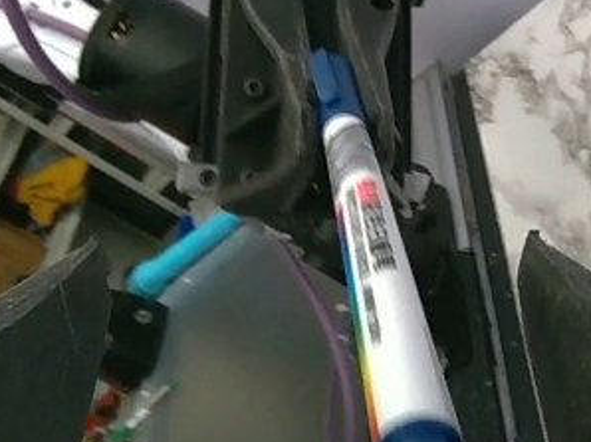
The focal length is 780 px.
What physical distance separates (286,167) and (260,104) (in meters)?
0.050

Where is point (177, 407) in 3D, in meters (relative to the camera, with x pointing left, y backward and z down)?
(0.137, -0.944, 0.217)

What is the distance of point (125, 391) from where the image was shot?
42.30 inches

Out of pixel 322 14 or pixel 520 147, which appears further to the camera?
pixel 520 147

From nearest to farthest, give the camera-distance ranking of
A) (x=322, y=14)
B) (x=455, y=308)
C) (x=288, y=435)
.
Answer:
(x=322, y=14)
(x=455, y=308)
(x=288, y=435)

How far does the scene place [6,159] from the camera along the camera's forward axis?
2703 millimetres

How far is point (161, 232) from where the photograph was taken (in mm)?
3088

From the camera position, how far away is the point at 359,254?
0.123 meters

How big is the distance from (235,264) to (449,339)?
450 mm

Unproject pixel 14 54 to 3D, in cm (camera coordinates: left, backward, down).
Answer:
(16.9, -47.4, -10.1)

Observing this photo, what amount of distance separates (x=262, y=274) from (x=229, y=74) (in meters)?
0.695

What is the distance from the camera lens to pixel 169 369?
1009mm

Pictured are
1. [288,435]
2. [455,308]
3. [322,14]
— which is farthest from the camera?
[288,435]

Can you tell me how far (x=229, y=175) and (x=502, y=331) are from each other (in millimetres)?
395

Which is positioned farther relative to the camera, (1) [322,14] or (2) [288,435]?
(2) [288,435]

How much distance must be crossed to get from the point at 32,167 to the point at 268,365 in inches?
86.48

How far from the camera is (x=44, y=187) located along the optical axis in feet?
8.886

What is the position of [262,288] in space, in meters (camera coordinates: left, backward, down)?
(0.037, -0.921, 0.077)

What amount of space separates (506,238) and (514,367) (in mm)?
114

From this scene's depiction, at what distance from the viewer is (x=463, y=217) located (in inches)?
27.18

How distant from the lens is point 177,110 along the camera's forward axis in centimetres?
34.2

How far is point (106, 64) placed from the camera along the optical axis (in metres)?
0.342

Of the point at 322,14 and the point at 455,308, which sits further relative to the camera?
the point at 455,308
